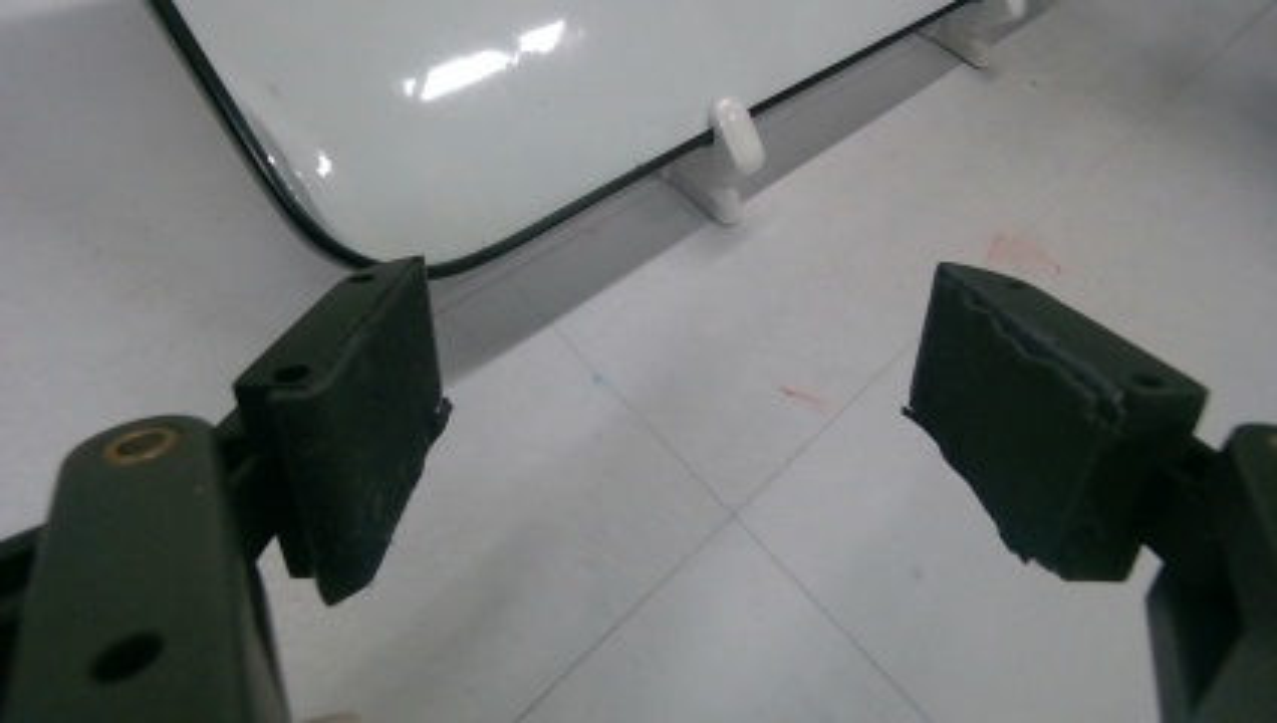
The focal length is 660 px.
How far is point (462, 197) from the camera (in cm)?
15.0
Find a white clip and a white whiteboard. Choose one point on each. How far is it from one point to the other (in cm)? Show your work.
White clip: at (706, 173), depth ≈ 20.3 cm
White whiteboard: at (444, 115), depth ≈ 14.7 cm
Difference across the image ≈ 6.5 cm
Depth difference = 20.3 − 14.7 = 5.6 cm
Distance = √(difference across the image² + depth difference²) = √(6.5² + 5.6²) = 8.6 cm
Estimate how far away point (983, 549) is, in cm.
16.7
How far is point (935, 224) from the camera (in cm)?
23.3
